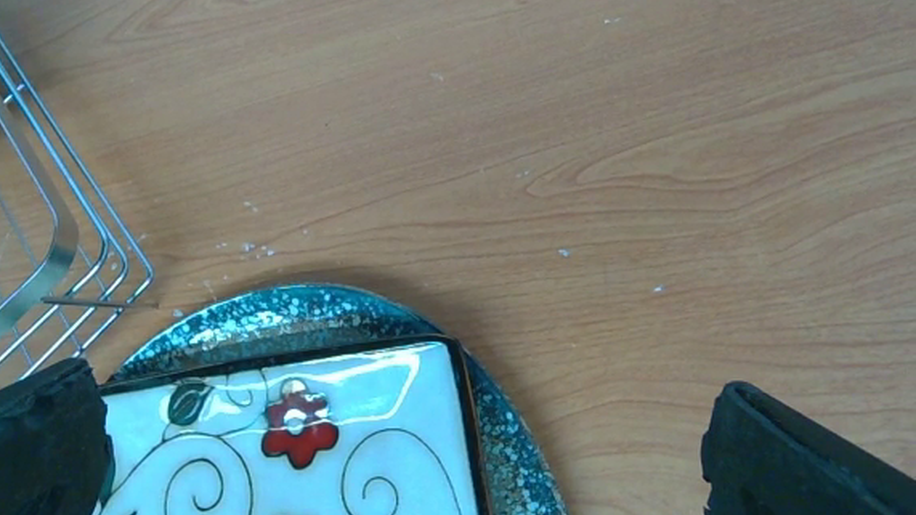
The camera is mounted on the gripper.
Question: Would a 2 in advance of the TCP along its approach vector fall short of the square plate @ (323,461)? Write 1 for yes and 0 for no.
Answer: 1

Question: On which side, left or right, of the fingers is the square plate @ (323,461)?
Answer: left

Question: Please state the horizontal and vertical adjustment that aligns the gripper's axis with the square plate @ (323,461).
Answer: left 1.6 in; down 6.8 in

